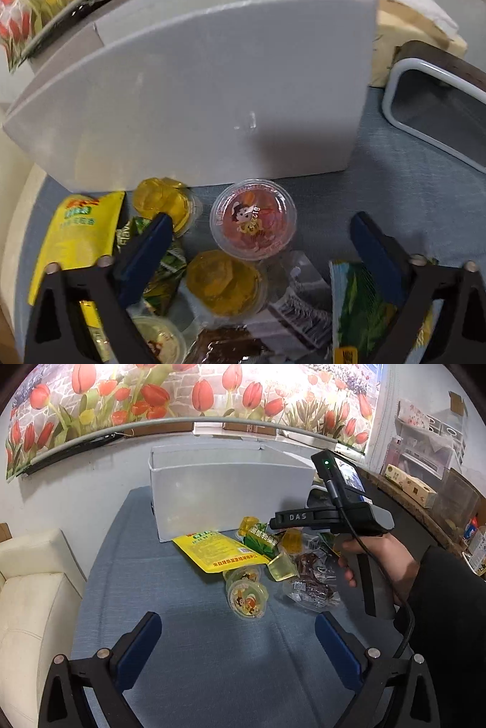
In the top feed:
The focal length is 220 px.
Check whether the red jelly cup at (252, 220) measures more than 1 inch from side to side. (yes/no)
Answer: Yes.
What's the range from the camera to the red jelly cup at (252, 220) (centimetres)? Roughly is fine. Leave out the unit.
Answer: 11
